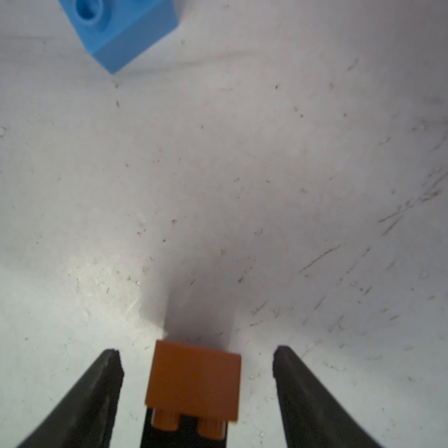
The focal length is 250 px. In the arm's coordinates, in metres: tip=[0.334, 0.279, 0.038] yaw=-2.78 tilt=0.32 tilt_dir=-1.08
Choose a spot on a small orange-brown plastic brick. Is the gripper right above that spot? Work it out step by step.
Small orange-brown plastic brick: at (193, 380)
Going straight down, the gripper lands at: (195, 362)
Offset right in the picture ~ -0.001 m
Offset up in the picture ~ -0.003 m
Picture right, in the arm's axes = (cos(yaw), sin(yaw)) = (cos(-2.78), sin(-2.78)) = (-0.935, -0.354)
Picture up, in the arm's axes = (-sin(yaw), cos(yaw)) = (0.354, -0.935)
Move = offset right * picture right + offset up * picture up = -0.001 * (-0.935, -0.354) + (-0.003) * (0.354, -0.935) = (0.000, 0.003) m
Goal = tip + move = (0.334, 0.279) + (0.000, 0.003) = (0.334, 0.282) m
Distance to move = sqrt(0.000**2 + 0.003**2) = 0.003 m
Lined up (within 0.02 m)? 0.003 < 0.02, so yes
